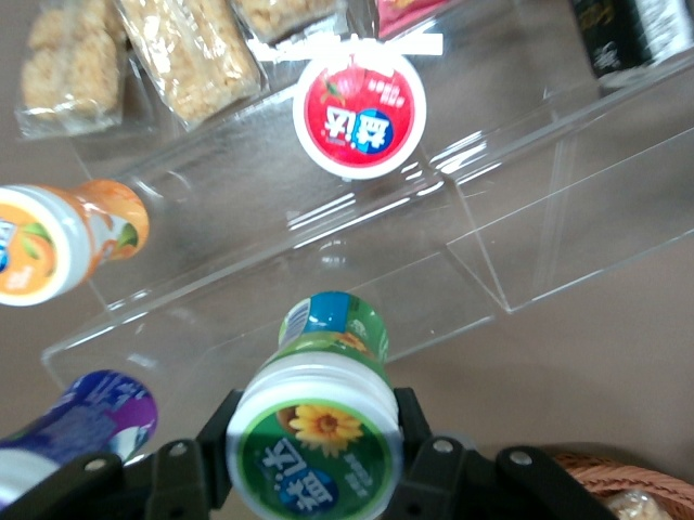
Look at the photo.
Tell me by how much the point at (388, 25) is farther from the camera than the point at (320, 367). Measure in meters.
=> 0.137
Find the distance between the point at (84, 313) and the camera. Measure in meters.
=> 0.373
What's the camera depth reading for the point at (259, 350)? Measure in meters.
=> 0.377
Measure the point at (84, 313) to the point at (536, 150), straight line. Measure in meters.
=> 0.414
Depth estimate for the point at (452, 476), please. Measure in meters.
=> 0.092
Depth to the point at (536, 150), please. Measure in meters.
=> 0.333
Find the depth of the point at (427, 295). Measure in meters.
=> 0.363
